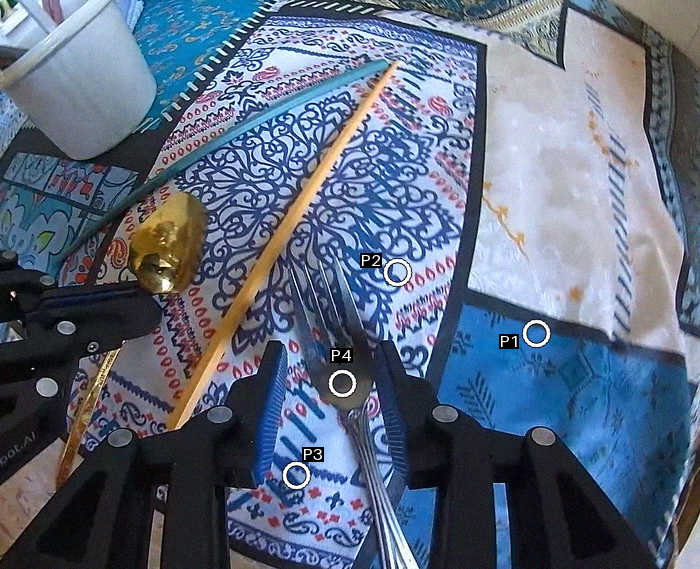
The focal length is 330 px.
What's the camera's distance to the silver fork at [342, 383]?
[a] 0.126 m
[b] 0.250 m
a
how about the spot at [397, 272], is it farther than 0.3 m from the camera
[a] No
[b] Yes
a
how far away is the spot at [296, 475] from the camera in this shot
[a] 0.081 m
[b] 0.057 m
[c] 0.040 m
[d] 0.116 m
d
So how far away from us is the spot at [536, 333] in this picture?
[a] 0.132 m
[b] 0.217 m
a
